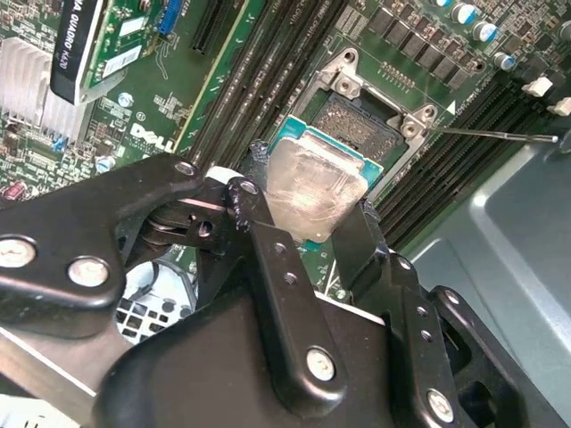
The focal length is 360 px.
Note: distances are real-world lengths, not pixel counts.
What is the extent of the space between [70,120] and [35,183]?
0.07m

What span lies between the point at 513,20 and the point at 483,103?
4.1 centimetres

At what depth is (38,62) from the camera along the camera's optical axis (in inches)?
6.90

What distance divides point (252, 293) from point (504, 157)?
0.20m

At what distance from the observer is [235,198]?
0.343 feet

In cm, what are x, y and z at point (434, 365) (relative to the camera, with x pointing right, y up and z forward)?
(3.3, -3.3, 7.6)

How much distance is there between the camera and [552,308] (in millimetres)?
160

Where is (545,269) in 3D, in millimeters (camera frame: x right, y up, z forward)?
(128, -28, 172)

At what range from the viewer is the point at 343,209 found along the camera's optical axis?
15.0 cm

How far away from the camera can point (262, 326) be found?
0.229 ft

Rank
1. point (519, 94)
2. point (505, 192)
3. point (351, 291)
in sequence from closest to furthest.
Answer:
point (351, 291) → point (519, 94) → point (505, 192)

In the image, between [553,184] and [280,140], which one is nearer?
[280,140]

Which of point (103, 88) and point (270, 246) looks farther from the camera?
point (103, 88)

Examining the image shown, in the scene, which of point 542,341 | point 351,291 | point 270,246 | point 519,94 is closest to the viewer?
point 270,246

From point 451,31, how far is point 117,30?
0.503ft

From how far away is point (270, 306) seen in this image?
0.07m

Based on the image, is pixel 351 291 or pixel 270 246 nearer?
pixel 270 246

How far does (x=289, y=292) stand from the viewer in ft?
0.24

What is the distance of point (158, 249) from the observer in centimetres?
10.0

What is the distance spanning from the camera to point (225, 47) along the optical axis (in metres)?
0.15

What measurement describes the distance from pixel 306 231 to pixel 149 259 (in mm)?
75

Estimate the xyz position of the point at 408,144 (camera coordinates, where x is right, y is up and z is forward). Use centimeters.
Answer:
(7.4, 4.0, 20.9)

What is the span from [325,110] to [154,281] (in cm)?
19.5
